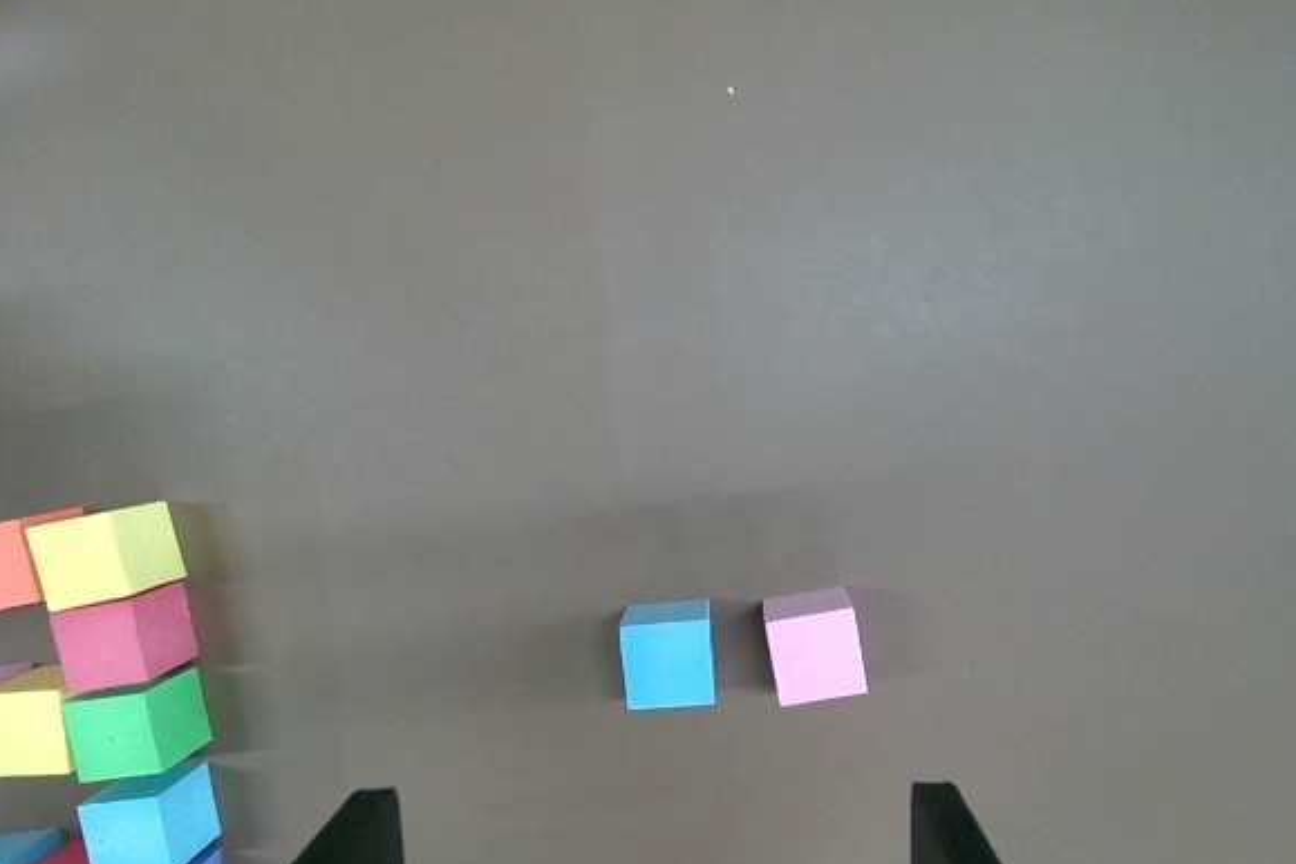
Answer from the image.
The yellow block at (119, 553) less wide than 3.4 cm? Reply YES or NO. NO.
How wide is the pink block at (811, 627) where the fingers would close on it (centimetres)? 6.0
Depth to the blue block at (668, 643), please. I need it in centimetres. 58.8
